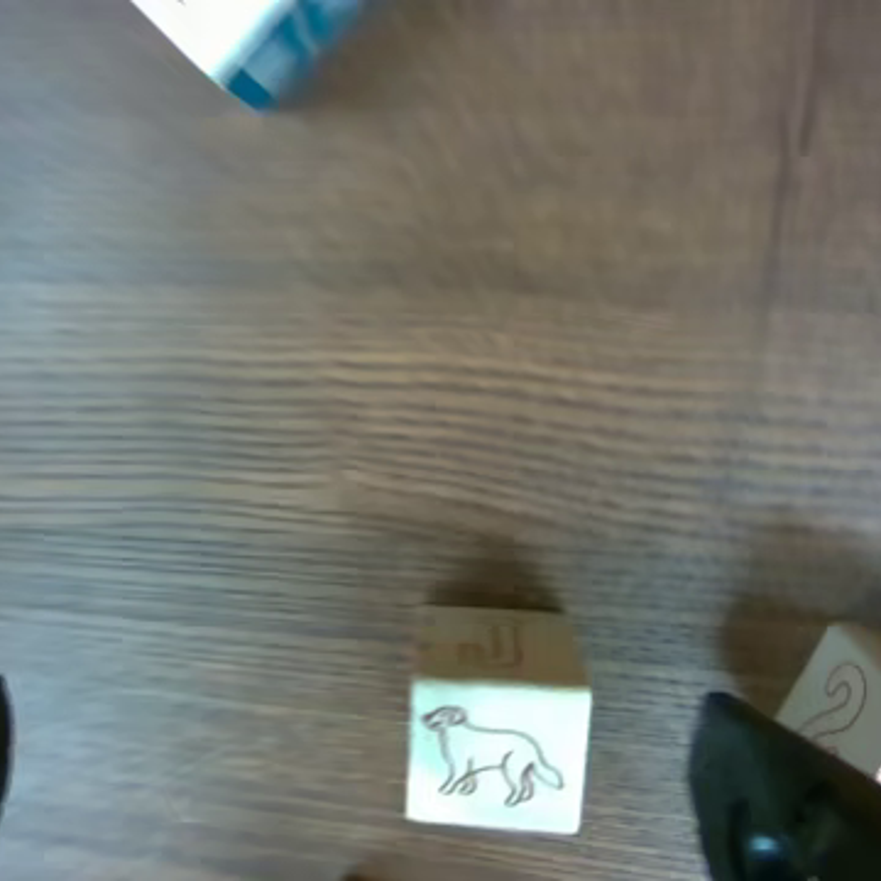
Tell me the width of the dog-picture cube in the real world.
[1] 0.4 in [2] 0.6 in [3] 1.2 in
=> [3]
Can you tell how far the dog-picture cube is from the camera?
[1] 5.3 in [2] 10.4 in
=> [1]
